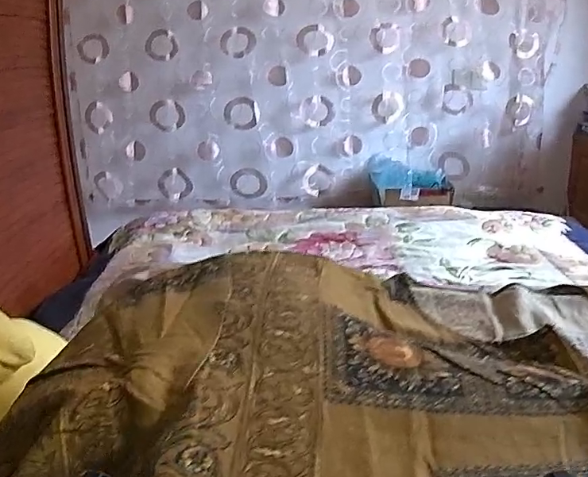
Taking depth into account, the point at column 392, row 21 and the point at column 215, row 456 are 205.8cm apart.
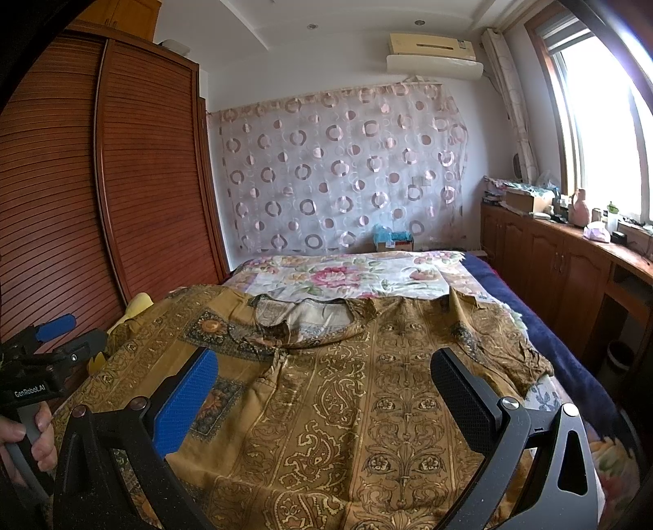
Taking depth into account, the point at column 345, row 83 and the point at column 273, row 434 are 232.7cm apart.
